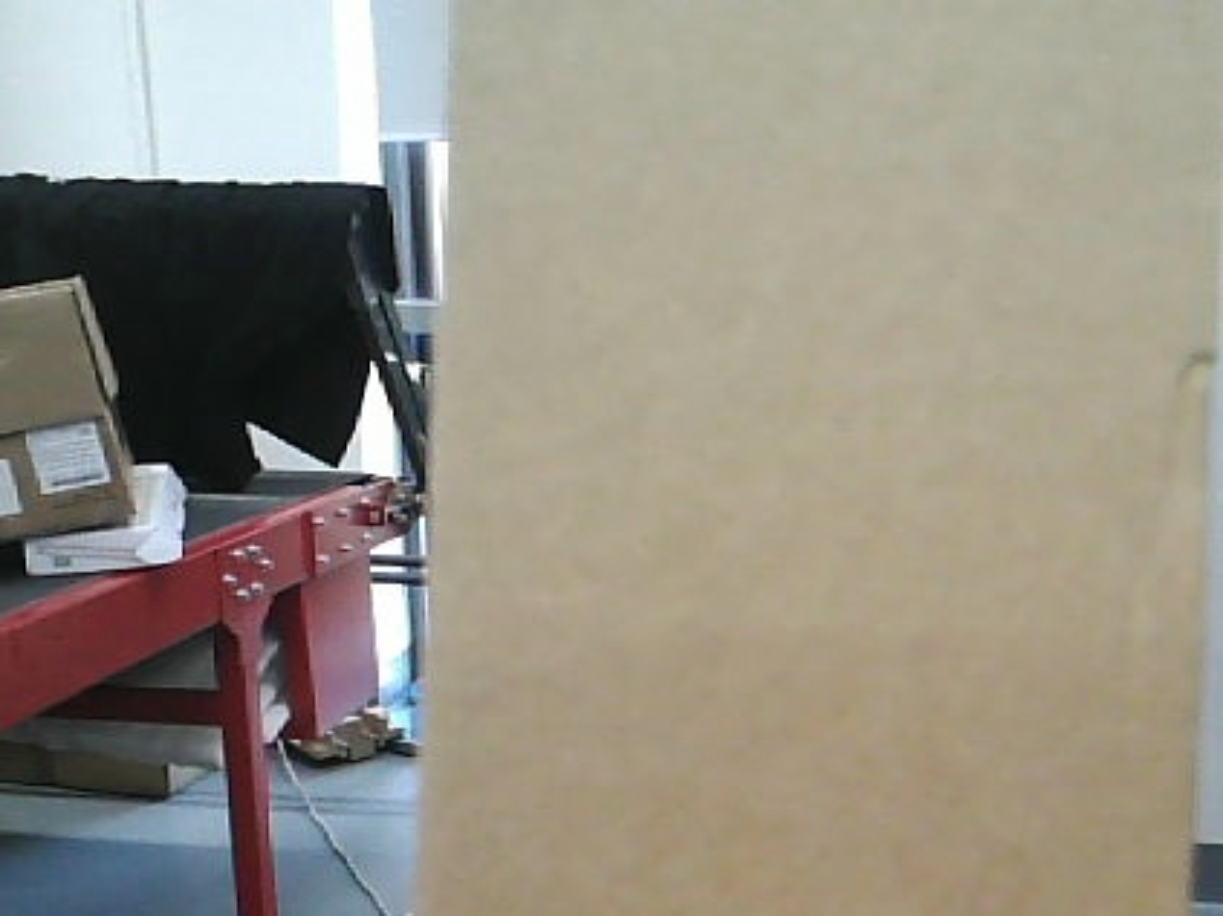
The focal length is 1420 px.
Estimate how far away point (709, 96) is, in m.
0.078
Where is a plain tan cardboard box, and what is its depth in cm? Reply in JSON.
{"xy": [808, 697], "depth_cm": 7.8}
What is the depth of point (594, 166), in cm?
7.9
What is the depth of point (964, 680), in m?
0.078
